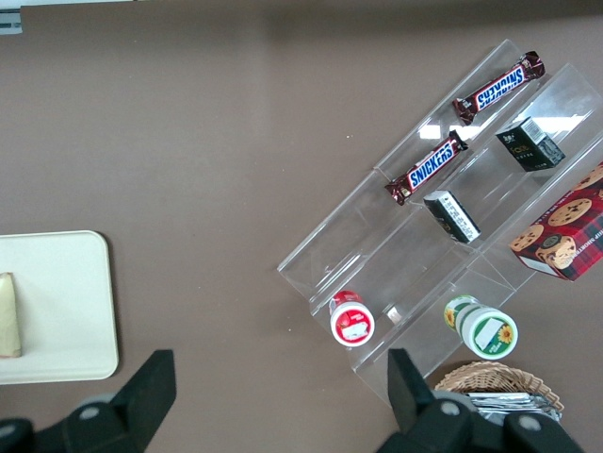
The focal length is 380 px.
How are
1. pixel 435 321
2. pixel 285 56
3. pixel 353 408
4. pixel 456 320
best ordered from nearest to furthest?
pixel 456 320
pixel 435 321
pixel 285 56
pixel 353 408

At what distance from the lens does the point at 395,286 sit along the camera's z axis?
2.028 ft

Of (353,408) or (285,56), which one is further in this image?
(353,408)

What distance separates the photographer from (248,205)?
61.8 cm

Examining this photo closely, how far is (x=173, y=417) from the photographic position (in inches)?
25.39

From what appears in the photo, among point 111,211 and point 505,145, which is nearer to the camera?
point 505,145

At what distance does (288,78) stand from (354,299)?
0.371m

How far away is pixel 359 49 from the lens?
0.603 m

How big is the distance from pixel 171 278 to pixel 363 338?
360 millimetres

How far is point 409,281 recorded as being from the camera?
0.618 m

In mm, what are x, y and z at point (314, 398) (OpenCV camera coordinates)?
(12, 301, 645)

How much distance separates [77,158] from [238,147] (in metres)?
0.260

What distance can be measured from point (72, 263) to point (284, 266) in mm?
348

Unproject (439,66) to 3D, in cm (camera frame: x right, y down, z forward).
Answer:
(21.4, -25.4, 60.7)

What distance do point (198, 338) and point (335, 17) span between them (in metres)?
0.571

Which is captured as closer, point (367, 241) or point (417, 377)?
point (417, 377)

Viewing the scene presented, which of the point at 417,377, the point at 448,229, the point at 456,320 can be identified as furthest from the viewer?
the point at 448,229

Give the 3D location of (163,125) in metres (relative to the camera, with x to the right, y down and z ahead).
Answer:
(-0.233, -0.158, 0.607)

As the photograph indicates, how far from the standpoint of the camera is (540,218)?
48.5 centimetres

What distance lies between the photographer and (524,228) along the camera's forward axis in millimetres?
498

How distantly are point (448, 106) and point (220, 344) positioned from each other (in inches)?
21.47

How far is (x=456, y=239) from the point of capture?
0.481m

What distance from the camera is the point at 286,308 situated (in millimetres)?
630
